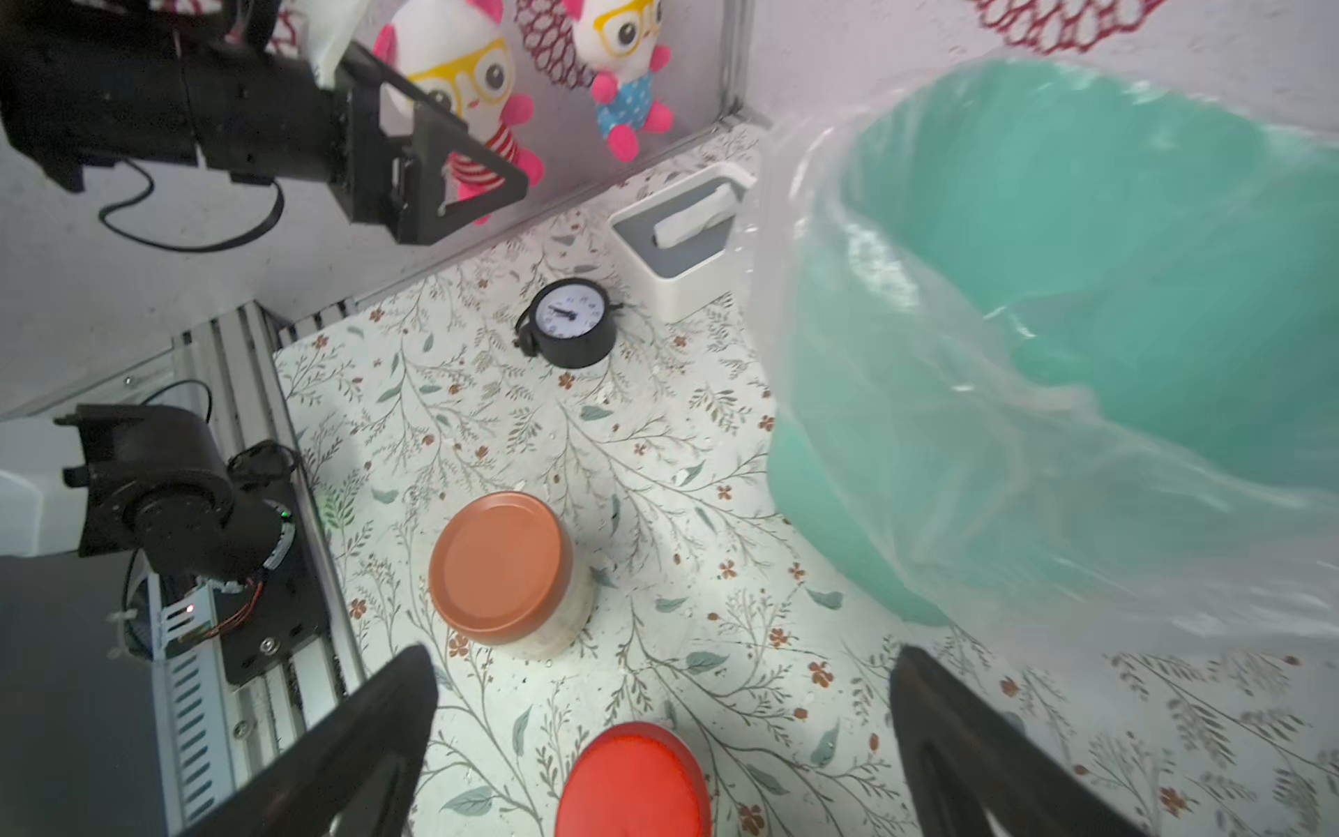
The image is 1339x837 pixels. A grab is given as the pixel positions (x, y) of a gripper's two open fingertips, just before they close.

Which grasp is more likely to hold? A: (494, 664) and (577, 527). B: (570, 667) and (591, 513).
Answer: A

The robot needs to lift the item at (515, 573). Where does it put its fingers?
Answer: [[473, 654], [584, 540]]

